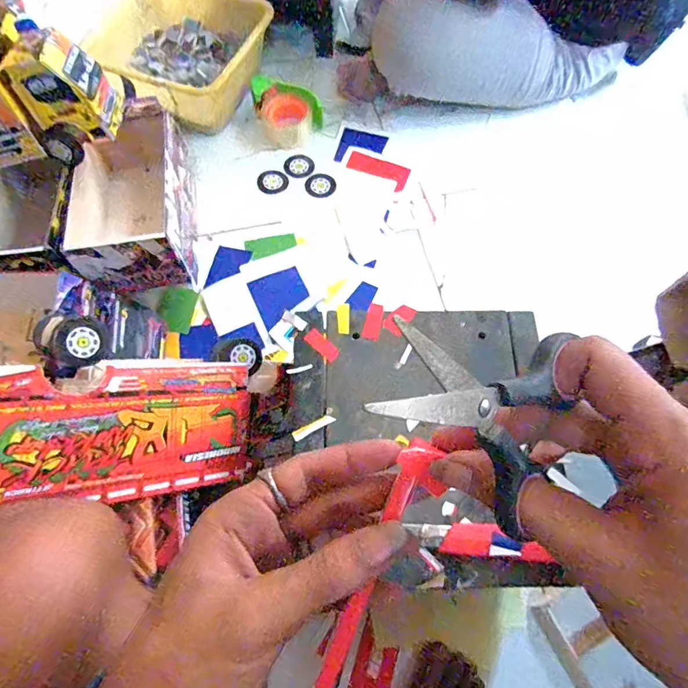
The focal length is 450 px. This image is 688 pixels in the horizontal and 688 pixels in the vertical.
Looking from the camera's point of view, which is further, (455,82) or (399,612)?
(455,82)

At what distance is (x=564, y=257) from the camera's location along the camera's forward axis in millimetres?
743

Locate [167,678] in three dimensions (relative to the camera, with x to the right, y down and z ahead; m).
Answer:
(-0.066, 0.126, 0.169)

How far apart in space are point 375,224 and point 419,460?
25.40 inches

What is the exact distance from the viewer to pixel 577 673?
548mm

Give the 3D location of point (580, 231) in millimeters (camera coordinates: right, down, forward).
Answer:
(411, -196, 779)

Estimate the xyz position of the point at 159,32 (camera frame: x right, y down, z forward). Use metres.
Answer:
(-0.350, -0.591, 0.853)

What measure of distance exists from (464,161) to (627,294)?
0.37 meters

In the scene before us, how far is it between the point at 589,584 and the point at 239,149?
856mm

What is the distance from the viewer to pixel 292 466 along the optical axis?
216mm

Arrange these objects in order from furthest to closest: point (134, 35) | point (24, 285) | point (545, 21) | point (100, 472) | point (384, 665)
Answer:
point (134, 35) > point (545, 21) > point (24, 285) > point (384, 665) > point (100, 472)

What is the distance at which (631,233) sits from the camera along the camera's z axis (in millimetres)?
774

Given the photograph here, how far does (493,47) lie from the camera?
2.457ft

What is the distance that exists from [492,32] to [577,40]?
14.9 centimetres

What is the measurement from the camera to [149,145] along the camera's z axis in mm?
699

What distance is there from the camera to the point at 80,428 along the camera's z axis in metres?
0.42

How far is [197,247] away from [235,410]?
0.36 m

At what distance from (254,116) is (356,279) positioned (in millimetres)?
390

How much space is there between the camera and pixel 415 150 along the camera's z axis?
845mm

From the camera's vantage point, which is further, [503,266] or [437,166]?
[437,166]

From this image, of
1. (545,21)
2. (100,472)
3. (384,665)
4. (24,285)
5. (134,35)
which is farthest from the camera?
(134,35)

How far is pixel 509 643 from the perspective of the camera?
56.8 centimetres
